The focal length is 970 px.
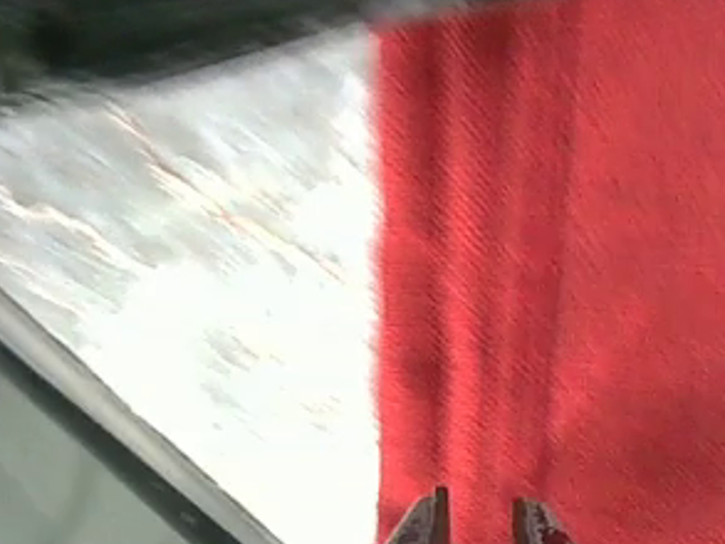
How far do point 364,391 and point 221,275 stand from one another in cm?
4.3

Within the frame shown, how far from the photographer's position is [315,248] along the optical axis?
211 millimetres

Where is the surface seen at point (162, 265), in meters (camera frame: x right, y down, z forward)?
(-0.047, -0.001, 0.238)

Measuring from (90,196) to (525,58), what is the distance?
12.4 cm

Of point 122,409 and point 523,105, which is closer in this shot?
point 523,105

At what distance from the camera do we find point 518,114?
167mm

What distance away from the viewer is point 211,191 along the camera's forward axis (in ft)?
0.732

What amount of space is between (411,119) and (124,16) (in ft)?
0.240

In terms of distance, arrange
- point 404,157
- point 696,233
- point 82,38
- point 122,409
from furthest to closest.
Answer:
point 122,409
point 404,157
point 696,233
point 82,38

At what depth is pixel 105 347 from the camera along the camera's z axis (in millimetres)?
258

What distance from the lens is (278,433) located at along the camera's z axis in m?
0.232

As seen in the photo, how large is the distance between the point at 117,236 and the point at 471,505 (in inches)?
4.46

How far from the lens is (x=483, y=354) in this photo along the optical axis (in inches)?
6.97

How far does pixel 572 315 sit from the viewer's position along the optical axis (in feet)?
0.555

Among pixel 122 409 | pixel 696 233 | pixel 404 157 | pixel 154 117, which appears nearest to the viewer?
pixel 696 233

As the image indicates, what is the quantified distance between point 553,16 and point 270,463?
0.128 m

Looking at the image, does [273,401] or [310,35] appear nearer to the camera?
[310,35]

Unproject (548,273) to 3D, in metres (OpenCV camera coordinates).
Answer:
(0.033, 0.000, 0.170)

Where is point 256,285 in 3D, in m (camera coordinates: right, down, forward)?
(-0.023, 0.004, 0.224)

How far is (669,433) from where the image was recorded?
0.538 feet

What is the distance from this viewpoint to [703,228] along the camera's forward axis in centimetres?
15.4

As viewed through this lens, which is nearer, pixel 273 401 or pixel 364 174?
pixel 364 174

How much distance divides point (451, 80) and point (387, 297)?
43mm
